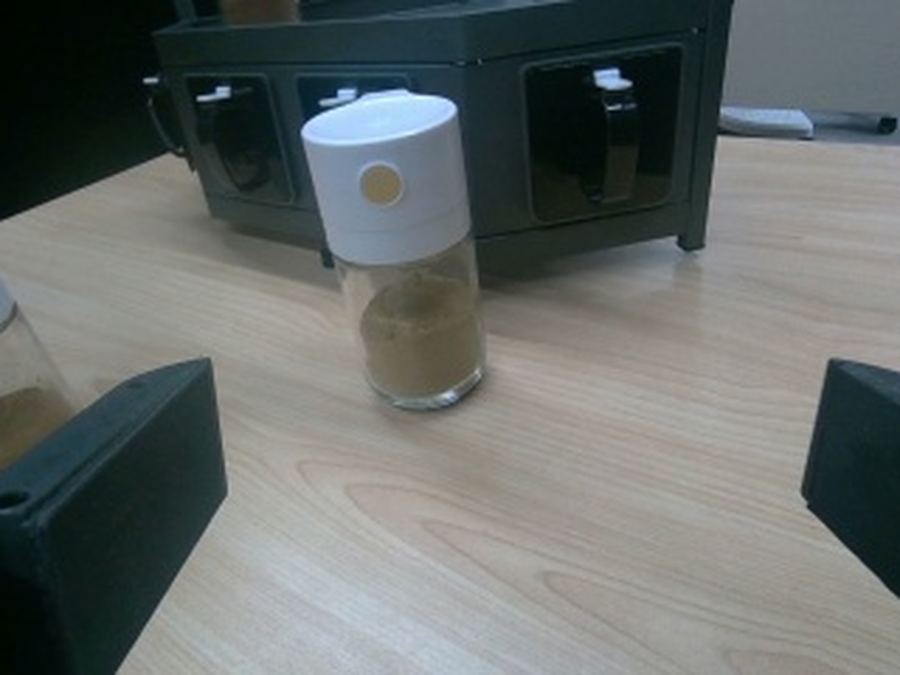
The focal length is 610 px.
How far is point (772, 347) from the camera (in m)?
0.302
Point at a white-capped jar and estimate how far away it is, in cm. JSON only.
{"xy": [386, 142], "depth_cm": 21.3}
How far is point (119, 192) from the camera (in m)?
0.665
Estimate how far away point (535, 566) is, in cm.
21.8
